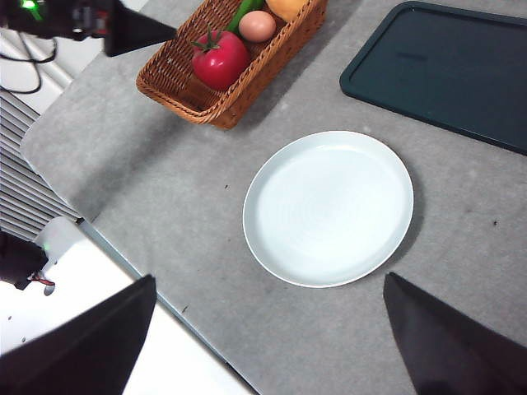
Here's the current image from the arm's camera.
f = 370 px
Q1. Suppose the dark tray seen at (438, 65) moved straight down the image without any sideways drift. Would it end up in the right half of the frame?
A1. yes

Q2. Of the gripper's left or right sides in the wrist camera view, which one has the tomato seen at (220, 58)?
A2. left

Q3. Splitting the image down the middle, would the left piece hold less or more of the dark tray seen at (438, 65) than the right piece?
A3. less

